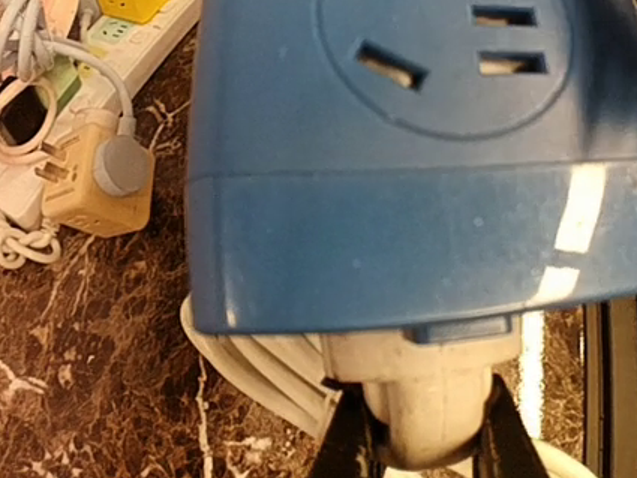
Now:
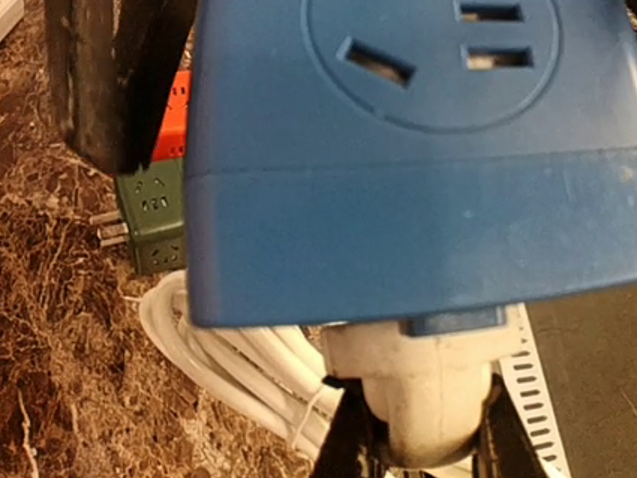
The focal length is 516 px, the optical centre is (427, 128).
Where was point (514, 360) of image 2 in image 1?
out of view
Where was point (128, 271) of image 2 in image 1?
hidden
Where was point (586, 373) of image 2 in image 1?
out of view
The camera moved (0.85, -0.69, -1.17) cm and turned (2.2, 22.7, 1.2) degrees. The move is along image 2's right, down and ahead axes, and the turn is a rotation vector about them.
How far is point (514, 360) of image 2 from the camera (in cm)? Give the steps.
Match in image 1: out of view, so can't triangulate
Estimated depth ~ 36.7 cm
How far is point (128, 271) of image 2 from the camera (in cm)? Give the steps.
Match in image 1: hidden, so can't triangulate
Estimated depth ~ 29.4 cm
